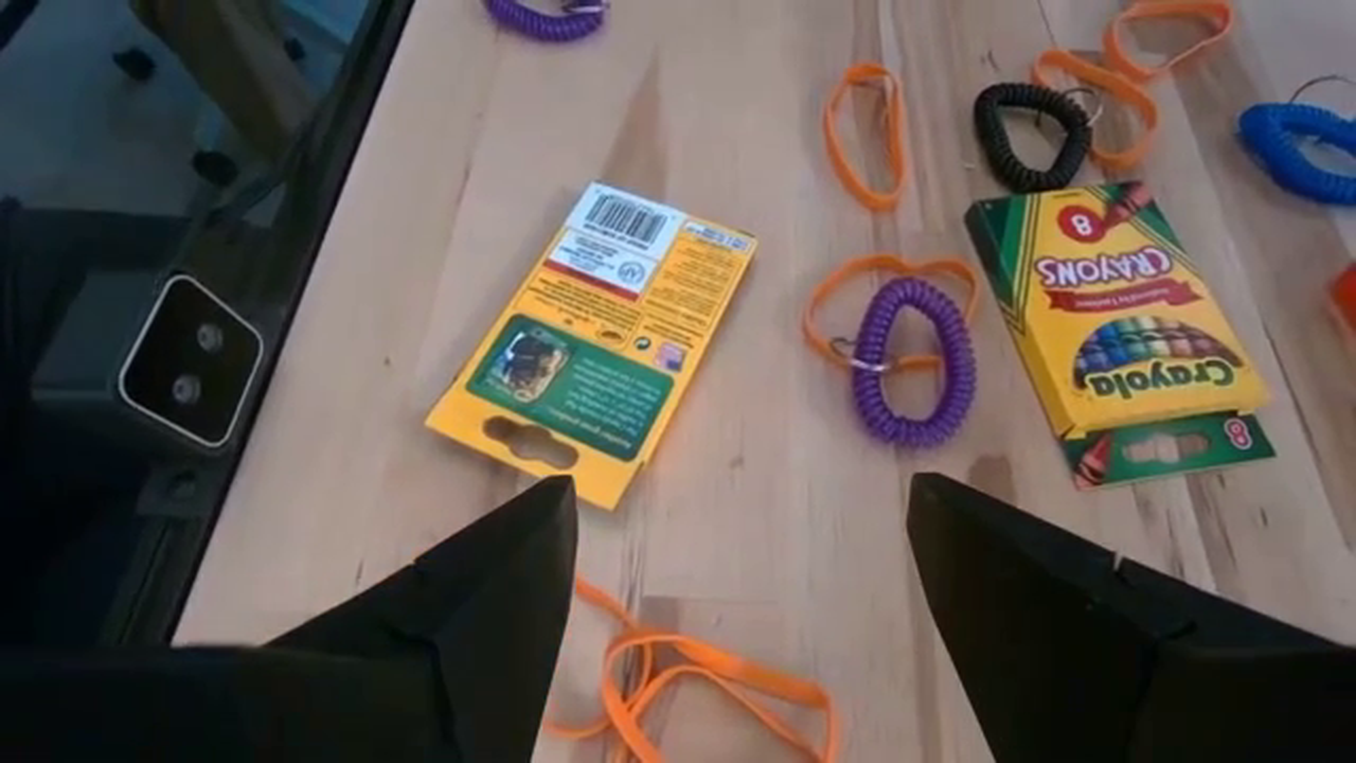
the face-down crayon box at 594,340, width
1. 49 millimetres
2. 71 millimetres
2
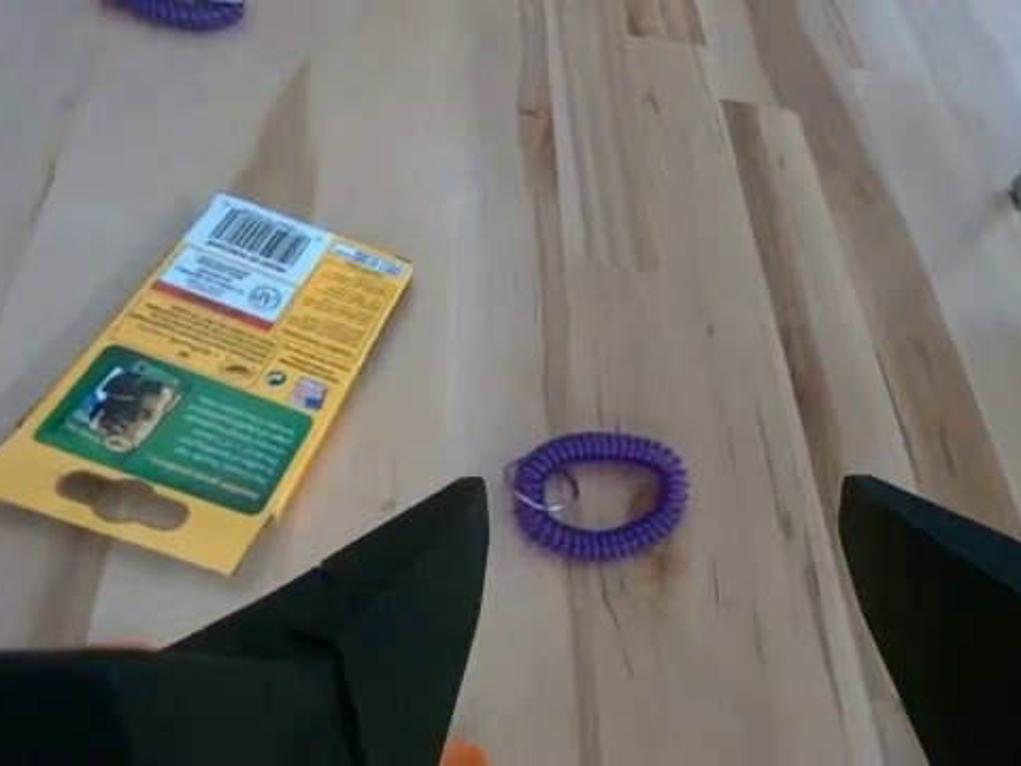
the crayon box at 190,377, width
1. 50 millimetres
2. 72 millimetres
2
